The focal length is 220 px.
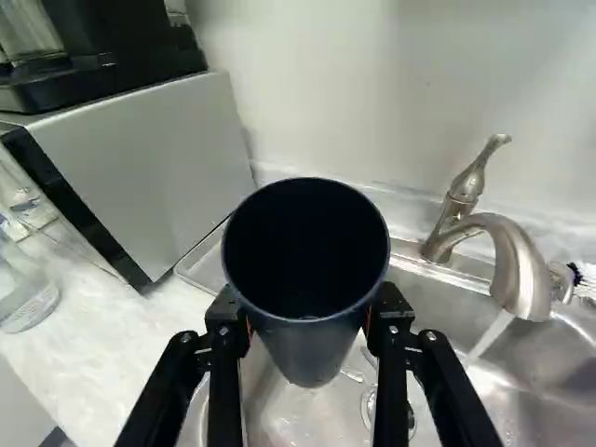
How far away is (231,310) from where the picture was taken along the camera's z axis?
124 mm

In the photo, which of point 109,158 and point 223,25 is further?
point 223,25

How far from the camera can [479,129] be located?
39.2 cm

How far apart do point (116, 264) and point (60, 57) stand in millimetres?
303

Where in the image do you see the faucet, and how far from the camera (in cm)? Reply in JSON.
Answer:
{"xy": [521, 269], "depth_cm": 21.6}

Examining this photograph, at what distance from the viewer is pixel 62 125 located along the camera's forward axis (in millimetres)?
252

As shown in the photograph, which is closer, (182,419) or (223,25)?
(182,419)

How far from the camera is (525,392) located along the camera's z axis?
0.436 meters

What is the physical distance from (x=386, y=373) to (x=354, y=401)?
19.18 inches

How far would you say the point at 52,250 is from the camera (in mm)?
537

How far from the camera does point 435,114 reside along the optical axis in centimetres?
40.5

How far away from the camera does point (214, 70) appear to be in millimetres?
439

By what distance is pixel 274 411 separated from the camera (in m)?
0.459

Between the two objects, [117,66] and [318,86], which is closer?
[117,66]

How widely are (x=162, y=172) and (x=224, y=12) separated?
35.7 centimetres

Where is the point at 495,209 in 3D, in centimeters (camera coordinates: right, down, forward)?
(39.2, -4.6, 45.4)

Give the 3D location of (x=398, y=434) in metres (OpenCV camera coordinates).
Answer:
(0.033, 0.072, 0.078)

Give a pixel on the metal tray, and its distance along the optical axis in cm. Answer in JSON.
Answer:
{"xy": [200, 267], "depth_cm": 48.1}

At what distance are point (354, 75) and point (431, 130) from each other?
181mm

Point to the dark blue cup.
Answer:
(308, 349)
